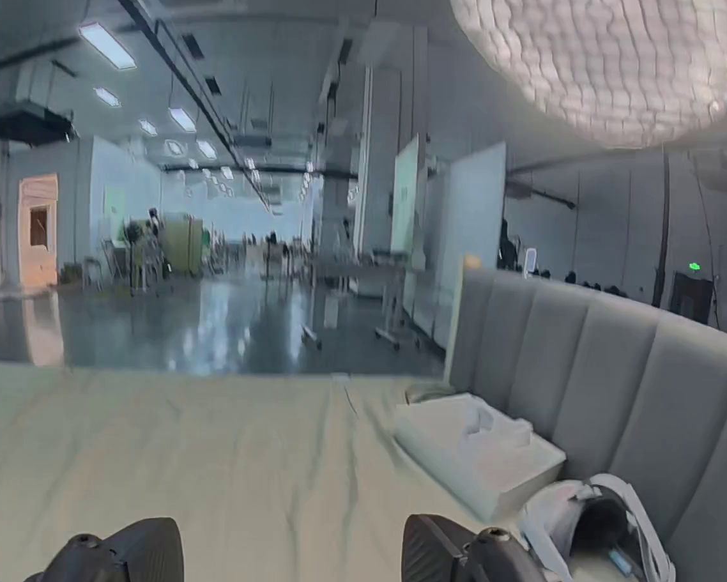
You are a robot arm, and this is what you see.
Camera distance of the surface at column 33, row 121?
Options: 18.28 m | 8.92 m | 4.35 m | 37.46 m
4.35 m
Please verify whether the lens is less than 10 m from the surface at column 436, row 76.
Options: Yes | No
Yes
What depth does the camera see the surface at column 4, row 215 at?
Options: 16.93 m | 9.12 m | 4.91 m | 31.44 m
4.91 m
What distance separates the surface at column 267, row 114 from the camera?
Options: 12.53 m | 7.29 m
7.29 m
